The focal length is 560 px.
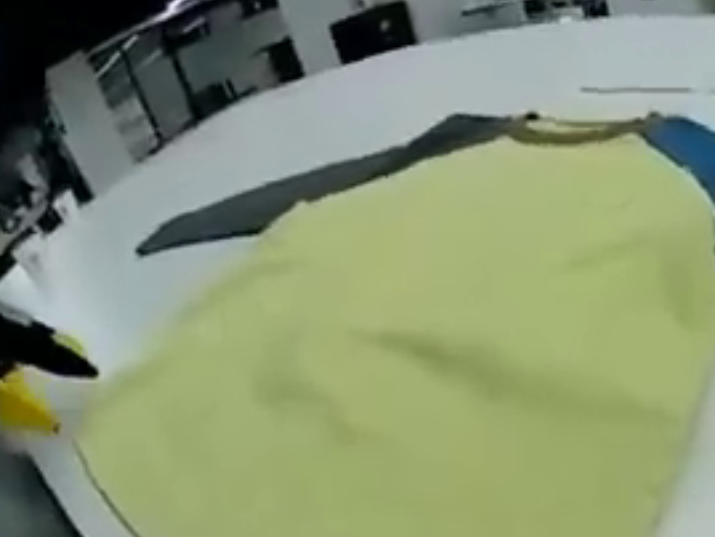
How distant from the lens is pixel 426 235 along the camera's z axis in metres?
0.337

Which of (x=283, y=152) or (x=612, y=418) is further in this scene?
(x=283, y=152)

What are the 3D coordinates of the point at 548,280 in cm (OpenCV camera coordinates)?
(8.7, 0.4, 24.8)

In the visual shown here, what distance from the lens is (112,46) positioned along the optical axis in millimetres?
5580

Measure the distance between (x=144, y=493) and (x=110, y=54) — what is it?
6.574 metres

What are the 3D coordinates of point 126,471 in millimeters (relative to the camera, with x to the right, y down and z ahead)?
(-128, 96, 268)

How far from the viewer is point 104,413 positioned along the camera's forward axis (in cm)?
33.5

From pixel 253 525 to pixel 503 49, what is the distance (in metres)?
0.903

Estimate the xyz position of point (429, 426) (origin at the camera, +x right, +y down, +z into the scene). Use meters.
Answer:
(0.026, 0.058, 0.199)

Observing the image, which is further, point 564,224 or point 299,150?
point 299,150

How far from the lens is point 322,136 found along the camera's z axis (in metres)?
0.728

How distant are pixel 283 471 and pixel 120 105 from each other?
656.3 centimetres

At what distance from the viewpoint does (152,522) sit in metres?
0.223

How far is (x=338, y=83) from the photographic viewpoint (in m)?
1.175

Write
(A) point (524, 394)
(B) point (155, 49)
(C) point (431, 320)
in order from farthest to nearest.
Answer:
(B) point (155, 49) > (C) point (431, 320) > (A) point (524, 394)

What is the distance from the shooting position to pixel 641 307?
0.678 feet

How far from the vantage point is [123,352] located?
40.6 cm

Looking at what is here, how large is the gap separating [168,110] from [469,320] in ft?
21.187

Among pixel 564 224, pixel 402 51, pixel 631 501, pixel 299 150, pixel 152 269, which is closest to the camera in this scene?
pixel 631 501

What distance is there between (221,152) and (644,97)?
0.741m

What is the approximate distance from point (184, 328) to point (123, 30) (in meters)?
6.435

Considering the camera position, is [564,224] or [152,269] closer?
[564,224]

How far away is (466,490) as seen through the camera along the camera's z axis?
0.550ft
